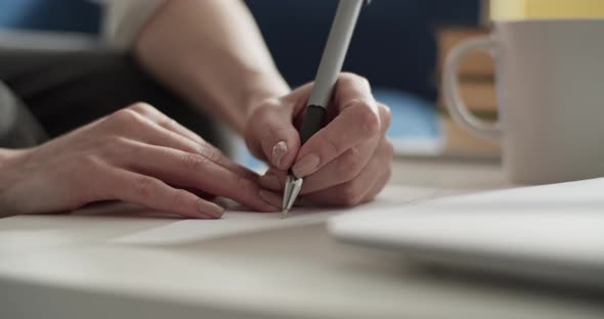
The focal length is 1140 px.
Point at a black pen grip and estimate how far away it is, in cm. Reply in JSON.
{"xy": [312, 123], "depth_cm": 59.9}
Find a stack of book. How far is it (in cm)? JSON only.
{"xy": [470, 94], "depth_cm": 101.9}
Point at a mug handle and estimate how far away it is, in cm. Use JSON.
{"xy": [455, 91], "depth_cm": 79.7}
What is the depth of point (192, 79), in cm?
82.0
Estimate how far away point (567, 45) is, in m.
0.699
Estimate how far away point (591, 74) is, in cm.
69.7
